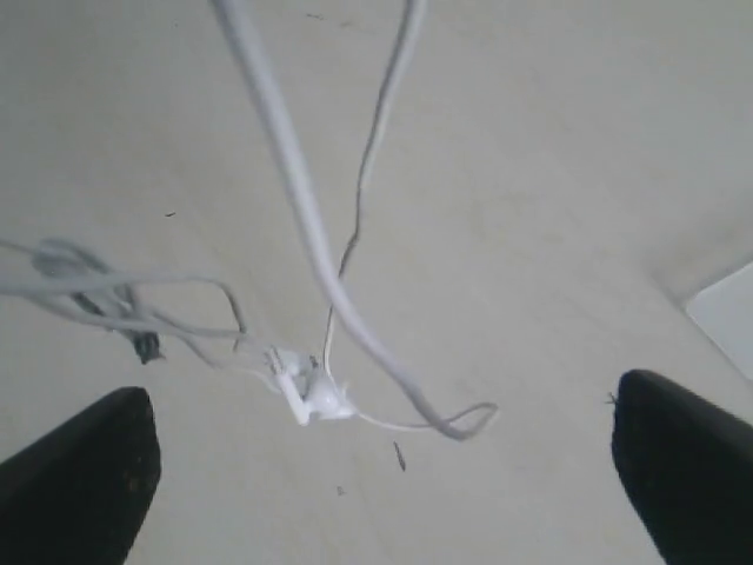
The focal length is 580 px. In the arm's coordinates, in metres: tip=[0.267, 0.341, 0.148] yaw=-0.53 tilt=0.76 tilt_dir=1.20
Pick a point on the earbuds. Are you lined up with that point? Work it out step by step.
Earbuds: pixel (308, 397)
Going straight down, the gripper lands at: (424, 468)
Error right in the picture ≈ -0.059 m
Error up in the picture ≈ 0.034 m
Picture right, in the arm's axes = (cos(yaw), sin(yaw)) = (cos(-0.53), sin(-0.53)) = (0.863, -0.506)
Picture up, in the arm's axes = (-sin(yaw), cos(yaw)) = (0.506, 0.863)
Move = error right × picture right + error up × picture up = -0.059 × (0.863, -0.506) + 0.034 × (0.506, 0.863) = (-0.034, 0.059) m
New position = tip + move = (0.267, 0.341) + (-0.034, 0.059) = (0.233, 0.400) m
Distance to move = √((-0.034)² + 0.059²) = 0.068 m
Lined up (within 0.02 m)? 0.068 ≥ 0.02, so no
